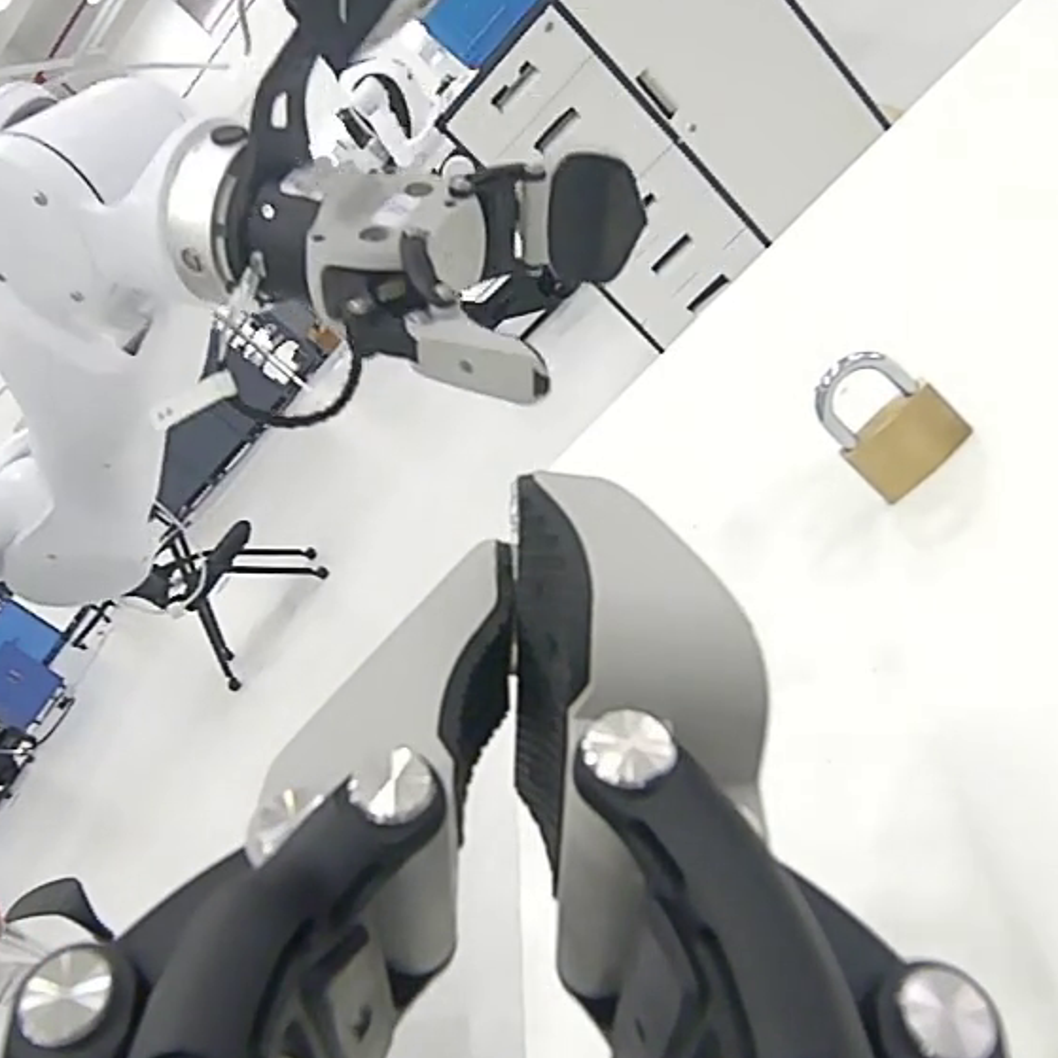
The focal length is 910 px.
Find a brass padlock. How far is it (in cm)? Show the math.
Pixel: (911, 434)
Endpoints: (844, 458), (919, 383)
Size in pixels = sqrt((919 - 844)^2 + (458 - 383)^2) = 106 px
Actual size ≈ 4.0 cm
Distance from the camera = focal length * actual size / size in pixels = 910 * 4.0 / 106 = 34.3 cm
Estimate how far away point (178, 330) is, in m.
0.431
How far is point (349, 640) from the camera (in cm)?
292.0
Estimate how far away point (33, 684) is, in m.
4.454
